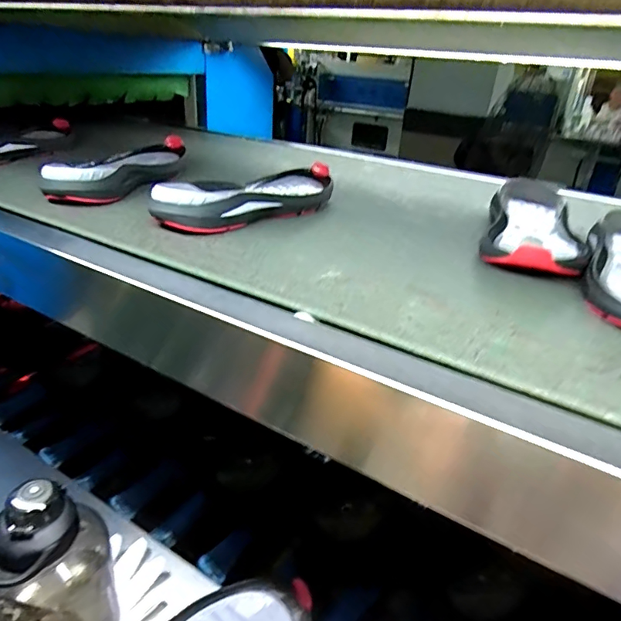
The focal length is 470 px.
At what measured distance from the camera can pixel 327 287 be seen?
0.47 m

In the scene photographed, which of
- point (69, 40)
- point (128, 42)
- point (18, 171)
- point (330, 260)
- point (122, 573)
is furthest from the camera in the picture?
point (128, 42)

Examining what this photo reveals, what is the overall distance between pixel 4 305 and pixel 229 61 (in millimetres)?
785

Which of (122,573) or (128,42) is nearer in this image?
(122,573)

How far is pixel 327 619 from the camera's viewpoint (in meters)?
0.62

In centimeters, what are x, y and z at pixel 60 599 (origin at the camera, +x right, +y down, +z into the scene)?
(-28.1, 32.5, 54.1)

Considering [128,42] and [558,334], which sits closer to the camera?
[558,334]

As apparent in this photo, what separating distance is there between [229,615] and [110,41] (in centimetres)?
89.7

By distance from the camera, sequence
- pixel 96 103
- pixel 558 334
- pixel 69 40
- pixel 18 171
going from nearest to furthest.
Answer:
pixel 558 334 < pixel 69 40 < pixel 18 171 < pixel 96 103

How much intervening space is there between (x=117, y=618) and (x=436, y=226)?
0.63 meters

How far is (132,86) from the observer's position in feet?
3.39

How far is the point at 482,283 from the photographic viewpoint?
0.51 m

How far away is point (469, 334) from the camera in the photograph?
0.41 metres

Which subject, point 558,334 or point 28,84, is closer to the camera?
point 558,334

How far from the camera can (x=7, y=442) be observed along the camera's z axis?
0.87 metres

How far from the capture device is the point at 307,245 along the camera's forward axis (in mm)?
559

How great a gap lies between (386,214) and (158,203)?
1.067 ft

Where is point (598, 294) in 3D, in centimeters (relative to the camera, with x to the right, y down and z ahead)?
(29.2, -1.6, 47.8)

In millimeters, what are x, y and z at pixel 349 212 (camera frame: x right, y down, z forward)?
(57, -145, 693)

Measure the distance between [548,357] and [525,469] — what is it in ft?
0.95

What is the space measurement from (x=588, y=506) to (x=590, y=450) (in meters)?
0.39

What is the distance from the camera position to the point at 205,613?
567 millimetres

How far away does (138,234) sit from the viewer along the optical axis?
58.4cm
